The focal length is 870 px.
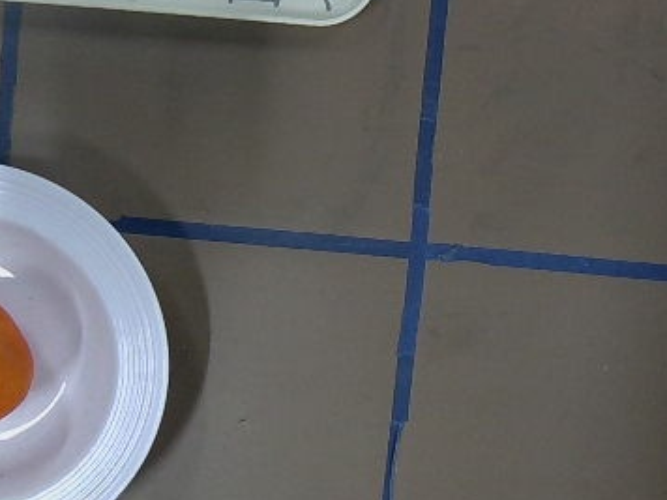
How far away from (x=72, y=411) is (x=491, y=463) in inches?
9.73

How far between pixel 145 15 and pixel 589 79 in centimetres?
25.9

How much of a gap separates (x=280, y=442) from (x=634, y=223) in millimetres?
245

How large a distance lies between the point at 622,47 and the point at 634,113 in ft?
0.13

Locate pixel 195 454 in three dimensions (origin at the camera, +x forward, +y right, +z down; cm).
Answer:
(52.1, -8.1, 12.1)

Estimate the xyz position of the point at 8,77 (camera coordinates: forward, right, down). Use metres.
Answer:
(0.507, -0.187, -0.099)

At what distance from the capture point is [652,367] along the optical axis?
0.51 m

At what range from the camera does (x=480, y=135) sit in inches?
19.84

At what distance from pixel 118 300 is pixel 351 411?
149mm

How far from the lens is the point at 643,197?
0.51 meters

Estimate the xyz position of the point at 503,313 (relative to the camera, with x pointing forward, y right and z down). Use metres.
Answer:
(0.511, 0.100, 0.038)

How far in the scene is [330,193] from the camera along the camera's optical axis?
0.51 metres

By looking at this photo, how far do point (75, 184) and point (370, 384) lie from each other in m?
0.21

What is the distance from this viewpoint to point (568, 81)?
1.643ft

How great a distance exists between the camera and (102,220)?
47.8cm

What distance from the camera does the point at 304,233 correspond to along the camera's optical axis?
20.08 inches

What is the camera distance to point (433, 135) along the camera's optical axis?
50.4 cm

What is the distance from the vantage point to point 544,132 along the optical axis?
50.3cm
